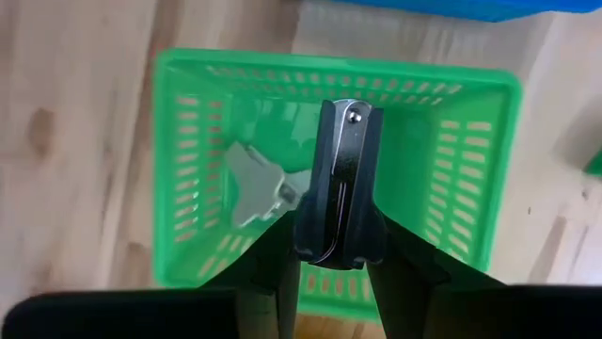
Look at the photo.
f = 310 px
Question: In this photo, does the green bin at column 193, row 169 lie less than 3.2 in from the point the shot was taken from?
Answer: no

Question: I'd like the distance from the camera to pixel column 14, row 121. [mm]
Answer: 205 mm

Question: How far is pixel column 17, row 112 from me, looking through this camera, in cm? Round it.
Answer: 20 cm

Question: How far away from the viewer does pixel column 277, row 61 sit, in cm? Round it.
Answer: 13 cm

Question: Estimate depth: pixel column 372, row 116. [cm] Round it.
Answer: 9 cm

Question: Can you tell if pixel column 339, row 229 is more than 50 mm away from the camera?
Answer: yes

